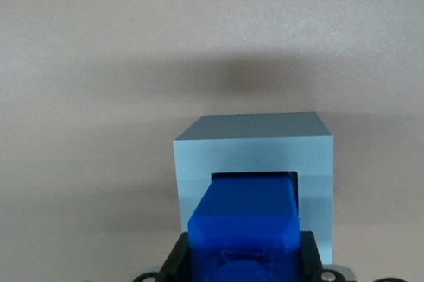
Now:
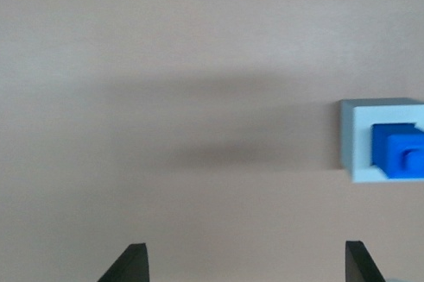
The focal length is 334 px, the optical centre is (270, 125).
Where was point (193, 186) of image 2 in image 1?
out of view
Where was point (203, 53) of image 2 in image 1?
out of view
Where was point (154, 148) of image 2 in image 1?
out of view
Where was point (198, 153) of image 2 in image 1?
out of view
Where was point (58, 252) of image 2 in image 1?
out of view
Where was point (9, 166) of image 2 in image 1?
out of view
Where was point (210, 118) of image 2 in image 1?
out of view
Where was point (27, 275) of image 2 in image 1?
out of view
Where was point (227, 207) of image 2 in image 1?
out of view
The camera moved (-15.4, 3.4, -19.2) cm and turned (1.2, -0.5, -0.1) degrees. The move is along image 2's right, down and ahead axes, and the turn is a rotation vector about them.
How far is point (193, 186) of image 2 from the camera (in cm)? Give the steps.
In image 1: out of view, so can't triangulate
Depth by eye ~ 47.8 cm
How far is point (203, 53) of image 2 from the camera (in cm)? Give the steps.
In image 1: out of view, so can't triangulate
Depth by eye ~ 44.5 cm
